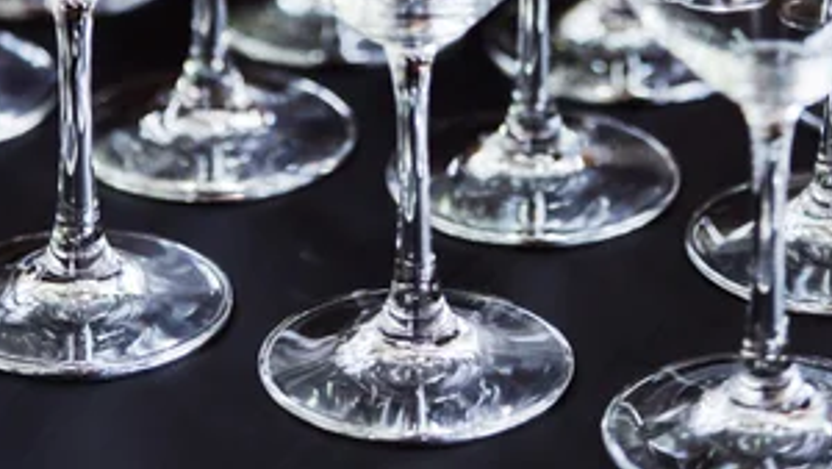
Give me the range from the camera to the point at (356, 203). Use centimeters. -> Roughly 118.2 cm from the viewpoint.
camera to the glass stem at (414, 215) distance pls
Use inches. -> The camera is 43.4 in from the glass stem at (414, 215).
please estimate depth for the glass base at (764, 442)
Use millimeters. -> Looks like 1058 mm.
